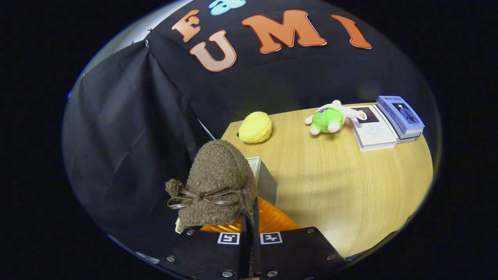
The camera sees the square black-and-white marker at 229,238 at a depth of 57 mm.
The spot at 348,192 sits 258 mm from the camera.
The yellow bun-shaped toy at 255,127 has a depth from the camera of 550 mm.
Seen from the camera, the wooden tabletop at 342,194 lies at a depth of 266 mm.
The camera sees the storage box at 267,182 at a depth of 302 mm.
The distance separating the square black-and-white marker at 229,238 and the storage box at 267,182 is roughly 256 mm.
